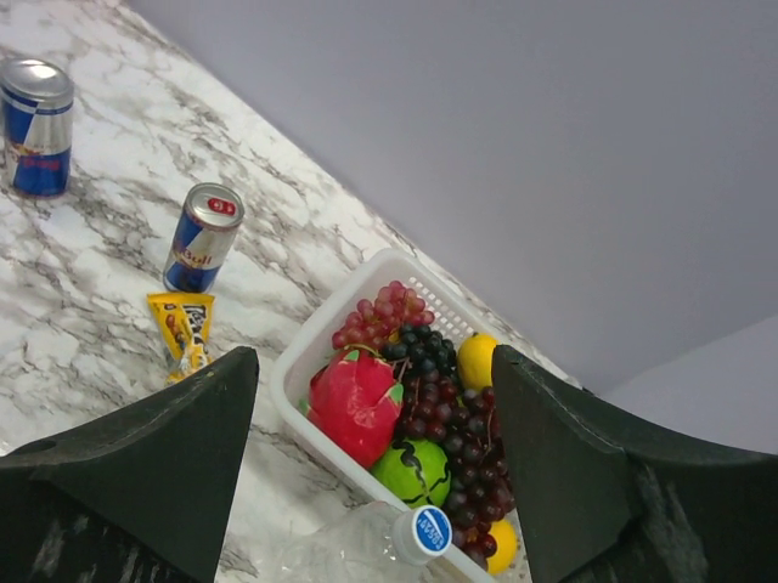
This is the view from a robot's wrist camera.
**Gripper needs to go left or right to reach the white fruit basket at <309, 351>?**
left

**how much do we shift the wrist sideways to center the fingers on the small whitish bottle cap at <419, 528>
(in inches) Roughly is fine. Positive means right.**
1

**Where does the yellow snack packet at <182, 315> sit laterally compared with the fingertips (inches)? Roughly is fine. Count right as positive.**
-8

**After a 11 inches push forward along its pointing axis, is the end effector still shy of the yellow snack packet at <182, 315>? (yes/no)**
no

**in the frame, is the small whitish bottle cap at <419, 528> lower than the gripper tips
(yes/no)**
yes

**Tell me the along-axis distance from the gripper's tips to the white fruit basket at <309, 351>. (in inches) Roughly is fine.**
7

